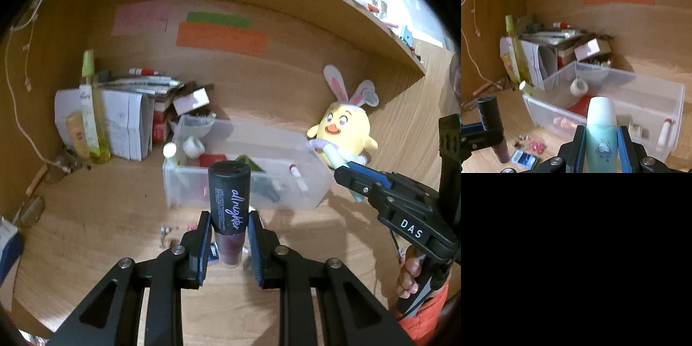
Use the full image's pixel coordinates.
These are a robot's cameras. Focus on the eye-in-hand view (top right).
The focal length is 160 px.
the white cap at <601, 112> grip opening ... 23mm
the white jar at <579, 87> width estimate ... 41mm
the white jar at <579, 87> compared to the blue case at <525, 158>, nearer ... the blue case
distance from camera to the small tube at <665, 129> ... 262mm
